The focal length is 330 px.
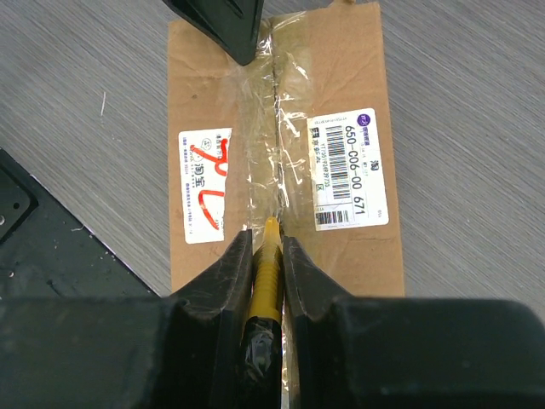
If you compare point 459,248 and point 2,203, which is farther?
point 2,203

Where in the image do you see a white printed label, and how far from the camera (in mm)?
(345, 170), 212 mm

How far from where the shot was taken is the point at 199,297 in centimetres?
7.8

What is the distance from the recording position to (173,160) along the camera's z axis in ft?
0.72

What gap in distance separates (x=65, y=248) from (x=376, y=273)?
28.6 centimetres

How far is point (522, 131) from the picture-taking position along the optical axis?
29.5cm

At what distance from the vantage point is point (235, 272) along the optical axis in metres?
0.10

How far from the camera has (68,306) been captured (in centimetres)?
3.3

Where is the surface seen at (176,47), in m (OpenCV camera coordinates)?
(-0.066, -0.107, 0.227)

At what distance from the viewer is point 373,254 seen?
20.5cm

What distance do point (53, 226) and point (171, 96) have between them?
197mm

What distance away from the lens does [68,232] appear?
0.32 metres

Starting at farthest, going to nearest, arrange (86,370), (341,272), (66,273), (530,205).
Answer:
(66,273)
(530,205)
(341,272)
(86,370)

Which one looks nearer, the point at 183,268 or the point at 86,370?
the point at 86,370

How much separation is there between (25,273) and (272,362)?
13.10 inches

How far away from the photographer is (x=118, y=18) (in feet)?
1.10

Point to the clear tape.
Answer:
(274,128)

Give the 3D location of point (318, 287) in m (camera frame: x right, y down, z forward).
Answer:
(0.011, 0.022, 0.086)

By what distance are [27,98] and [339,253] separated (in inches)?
13.64
